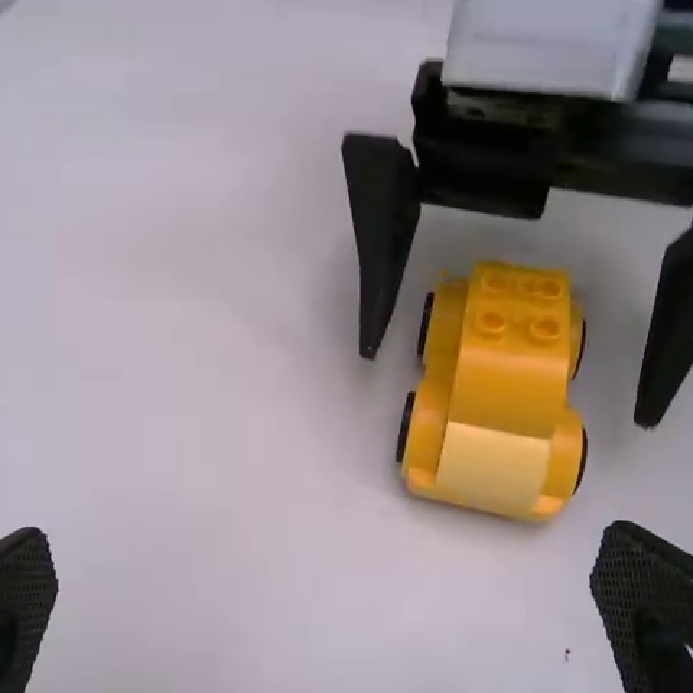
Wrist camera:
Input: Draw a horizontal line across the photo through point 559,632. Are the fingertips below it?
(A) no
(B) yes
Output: A
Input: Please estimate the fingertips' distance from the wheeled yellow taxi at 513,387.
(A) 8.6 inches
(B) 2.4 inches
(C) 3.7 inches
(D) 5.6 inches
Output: C
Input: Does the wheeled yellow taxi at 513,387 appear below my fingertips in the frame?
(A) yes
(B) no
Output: B
